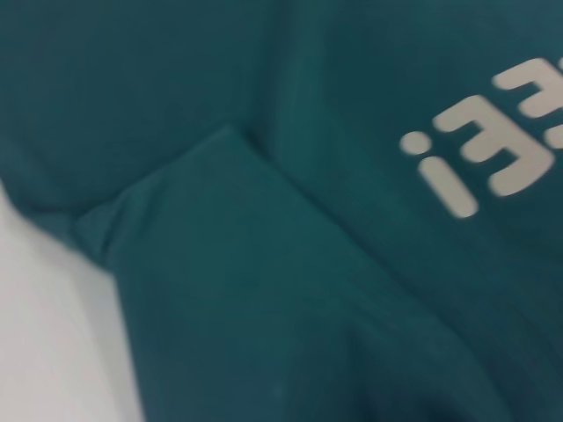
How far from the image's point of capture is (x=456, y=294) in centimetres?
21.7

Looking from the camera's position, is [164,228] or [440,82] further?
[440,82]

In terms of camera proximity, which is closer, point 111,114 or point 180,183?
point 180,183

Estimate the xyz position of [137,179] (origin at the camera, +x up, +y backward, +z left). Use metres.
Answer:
(0.016, -0.251, 0.064)

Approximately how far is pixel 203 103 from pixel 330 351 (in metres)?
0.14

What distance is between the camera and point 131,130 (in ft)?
0.88

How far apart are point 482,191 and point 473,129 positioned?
0.112ft

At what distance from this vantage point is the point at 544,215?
234 mm

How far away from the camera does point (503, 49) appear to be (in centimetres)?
28.0

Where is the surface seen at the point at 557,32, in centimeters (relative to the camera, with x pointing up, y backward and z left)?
(9.5, -28.4, -14.8)

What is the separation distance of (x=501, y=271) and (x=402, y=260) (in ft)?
0.13

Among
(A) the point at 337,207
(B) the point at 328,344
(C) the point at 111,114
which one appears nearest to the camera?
(B) the point at 328,344

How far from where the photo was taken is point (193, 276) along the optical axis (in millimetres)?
213

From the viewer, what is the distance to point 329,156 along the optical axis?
0.822 feet

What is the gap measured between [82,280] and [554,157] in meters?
0.22

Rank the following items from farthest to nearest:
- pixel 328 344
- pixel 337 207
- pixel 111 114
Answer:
pixel 111 114 > pixel 337 207 > pixel 328 344

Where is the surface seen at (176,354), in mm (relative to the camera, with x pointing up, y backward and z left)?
(-53, -202, 37)

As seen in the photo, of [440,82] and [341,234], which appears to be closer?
[341,234]

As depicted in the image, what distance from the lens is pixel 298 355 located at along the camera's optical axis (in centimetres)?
20.1

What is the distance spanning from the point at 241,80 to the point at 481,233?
139 mm

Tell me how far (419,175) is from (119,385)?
15.7cm

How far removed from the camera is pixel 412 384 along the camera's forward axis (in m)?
0.19

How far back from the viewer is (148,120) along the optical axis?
0.27 metres
